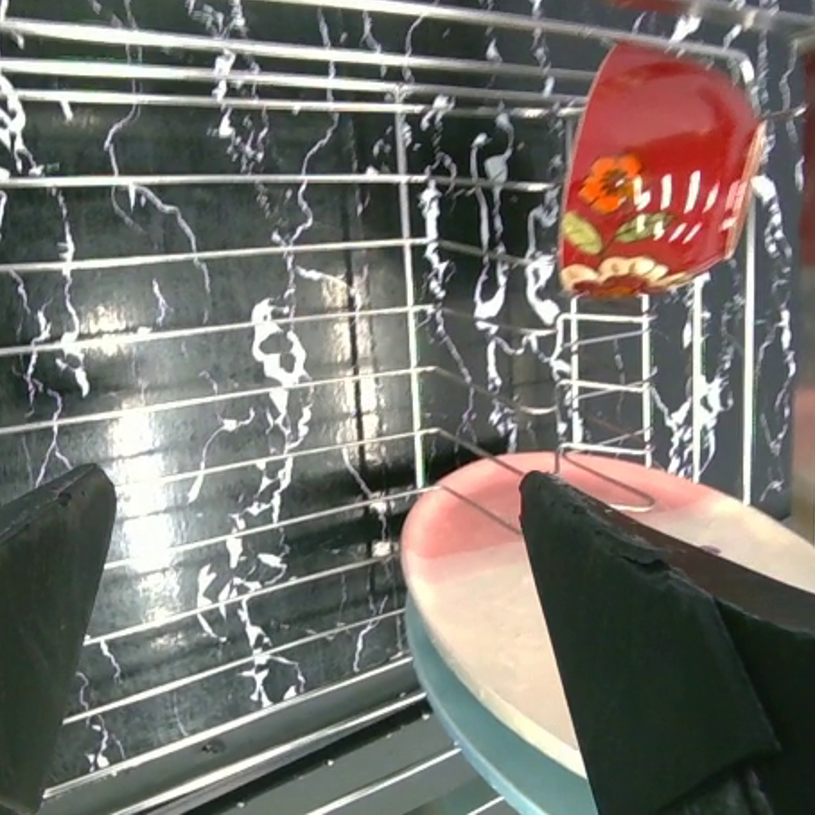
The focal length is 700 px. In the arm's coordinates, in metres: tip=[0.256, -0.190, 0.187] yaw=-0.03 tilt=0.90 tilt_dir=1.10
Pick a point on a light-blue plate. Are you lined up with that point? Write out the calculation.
Light-blue plate: pixel (528, 778)
Spot straight below the gripper: (132, 404)
Offset right in the picture ≈ 0.100 m
Offset up in the picture ≈ -0.119 m
Picture right, in the arm's axes = (cos(yaw), sin(yaw)) = (cos(-0.03), sin(-0.03)) = (1.000, -0.030)
Picture up, in the arm's axes = (-sin(yaw), cos(yaw)) = (0.030, 1.000)
Move = offset right × picture right + offset up × picture up = 0.100 × (1.000, -0.030) + (-0.119) × (0.030, 1.000) = (0.096, -0.122) m
Goal = tip + move = (0.256, -0.190) + (0.096, -0.122) = (0.352, -0.312) m
Distance to move = √(0.096² + (-0.122)²) = 0.155 m
Lined up (within 0.02 m)? 0.155 ≥ 0.02, so no
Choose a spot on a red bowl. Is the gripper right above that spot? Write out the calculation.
Red bowl: pixel (672, 137)
Spot straight below the gripper: (132, 404)
Offset right in the picture ≈ 0.191 m
Offset up in the picture ≈ 0.114 m
Picture right, in the arm's axes = (cos(yaw), sin(yaw)) = (cos(-0.03), sin(-0.03)) = (1.000, -0.030)
Picture up, in the arm's axes = (-sin(yaw), cos(yaw)) = (0.030, 1.000)
Move = offset right × picture right + offset up × picture up = 0.191 × (1.000, -0.030) + 0.114 × (0.030, 1.000) = (0.194, 0.108) m
Goal = tip + move = (0.256, -0.190) + (0.194, 0.108) = (0.450, -0.082) m
Distance to move = √(0.194² + 0.108²) = 0.222 m
Lined up (within 0.02 m)? 0.222 ≥ 0.02, so no
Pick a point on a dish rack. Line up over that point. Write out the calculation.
Dish rack: pixel (221, 214)
Spot straight below the gripper: (132, 404)
Offset right in the picture ≈ 0.038 m
Offset up in the picture ≈ 0.084 m
Picture right, in the arm's axes = (cos(yaw), sin(yaw)) = (cos(-0.03), sin(-0.03)) = (1.000, -0.030)
Picture up, in the arm's axes = (-sin(yaw), cos(yaw)) = (0.030, 1.000)
Move = offset right × picture right + offset up × picture up = 0.038 × (1.000, -0.030) + 0.084 × (0.030, 1.000) = (0.041, 0.083) m
Goal = tip + move = (0.256, -0.190) + (0.041, 0.083) = (0.297, -0.107) m
Distance to move = √(0.041² + 0.083²) = 0.093 m
Lined up to begin with (within 0.02 m)? 0.093 ≥ 0.02, so no
